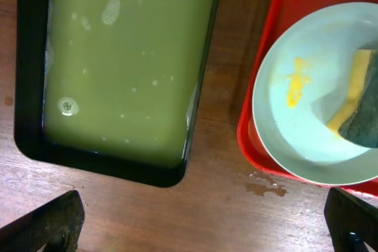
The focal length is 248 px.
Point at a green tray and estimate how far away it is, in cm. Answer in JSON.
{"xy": [29, 92], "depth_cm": 26.4}
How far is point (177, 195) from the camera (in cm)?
30.7
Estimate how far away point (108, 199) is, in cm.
31.3
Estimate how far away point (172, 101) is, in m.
0.28
